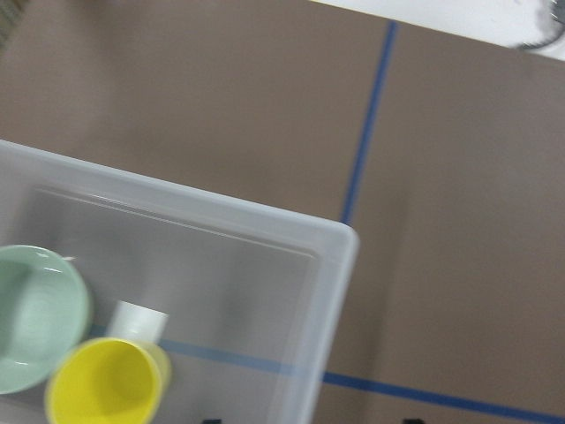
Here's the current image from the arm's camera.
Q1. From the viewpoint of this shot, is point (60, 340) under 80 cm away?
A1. Yes.

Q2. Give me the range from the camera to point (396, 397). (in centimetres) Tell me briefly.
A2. About 37.8 cm.

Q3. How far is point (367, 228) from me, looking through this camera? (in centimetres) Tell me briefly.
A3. That's 40.6 cm.

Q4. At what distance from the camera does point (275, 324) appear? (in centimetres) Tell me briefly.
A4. It's about 38.0 cm away.

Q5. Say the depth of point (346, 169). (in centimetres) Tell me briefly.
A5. It's about 41.5 cm away.

